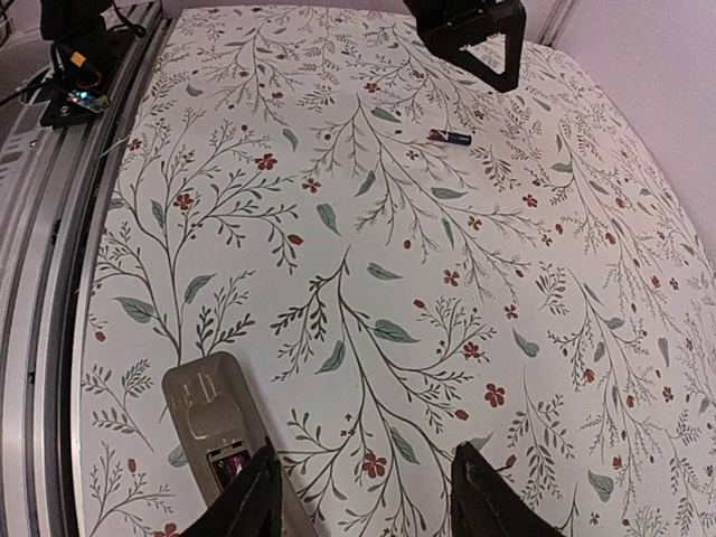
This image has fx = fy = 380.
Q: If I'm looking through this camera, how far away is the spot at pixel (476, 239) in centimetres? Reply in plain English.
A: By my estimate, the spot at pixel (476, 239) is 30.6 centimetres from the camera.
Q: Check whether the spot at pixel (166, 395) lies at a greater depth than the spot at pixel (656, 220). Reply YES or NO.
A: NO
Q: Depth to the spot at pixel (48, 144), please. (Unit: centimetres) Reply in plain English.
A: By my estimate, the spot at pixel (48, 144) is 27.9 centimetres from the camera.
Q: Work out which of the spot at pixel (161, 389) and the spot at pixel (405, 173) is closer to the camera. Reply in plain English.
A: Of the spot at pixel (405, 173) and the spot at pixel (161, 389), the one nearer the lens is the spot at pixel (161, 389).
